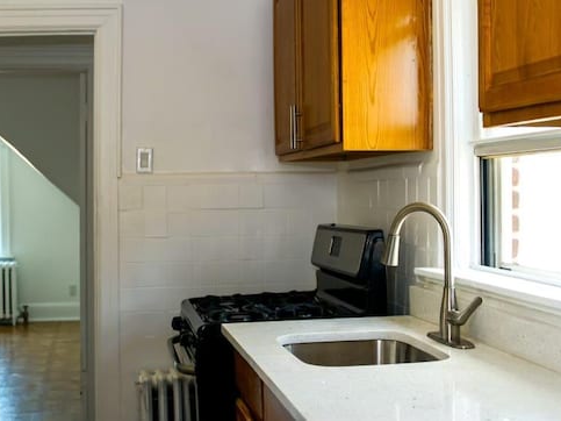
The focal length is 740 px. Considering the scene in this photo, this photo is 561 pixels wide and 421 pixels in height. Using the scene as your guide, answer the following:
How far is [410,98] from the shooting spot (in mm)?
2230

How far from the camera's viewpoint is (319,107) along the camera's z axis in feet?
7.82

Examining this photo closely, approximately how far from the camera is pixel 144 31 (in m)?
3.00

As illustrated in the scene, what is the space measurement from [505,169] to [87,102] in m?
2.53

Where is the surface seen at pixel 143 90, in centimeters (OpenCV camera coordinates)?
(-56, -49, 300)

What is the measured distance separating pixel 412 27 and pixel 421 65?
0.12 m

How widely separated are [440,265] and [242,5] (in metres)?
1.46

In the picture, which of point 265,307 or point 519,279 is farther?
point 265,307

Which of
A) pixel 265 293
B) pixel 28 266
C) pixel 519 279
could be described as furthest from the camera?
pixel 28 266

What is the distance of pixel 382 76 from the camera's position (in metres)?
2.21

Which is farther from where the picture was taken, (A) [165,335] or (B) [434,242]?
(A) [165,335]

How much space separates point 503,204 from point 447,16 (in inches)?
22.0

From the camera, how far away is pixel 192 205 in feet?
9.97

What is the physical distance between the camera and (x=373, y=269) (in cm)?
236

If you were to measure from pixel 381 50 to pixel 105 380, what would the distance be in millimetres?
1720

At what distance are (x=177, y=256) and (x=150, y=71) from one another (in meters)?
0.76

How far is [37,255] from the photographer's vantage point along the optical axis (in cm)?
789

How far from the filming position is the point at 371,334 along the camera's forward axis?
209 centimetres

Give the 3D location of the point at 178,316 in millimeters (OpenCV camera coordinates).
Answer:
(-393, 409, 2850)

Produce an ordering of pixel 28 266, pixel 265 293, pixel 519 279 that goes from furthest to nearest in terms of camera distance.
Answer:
pixel 28 266
pixel 265 293
pixel 519 279

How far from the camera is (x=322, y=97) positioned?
236cm

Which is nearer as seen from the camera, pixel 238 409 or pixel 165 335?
pixel 238 409

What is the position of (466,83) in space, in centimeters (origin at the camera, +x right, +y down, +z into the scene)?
(53, -36, 213)
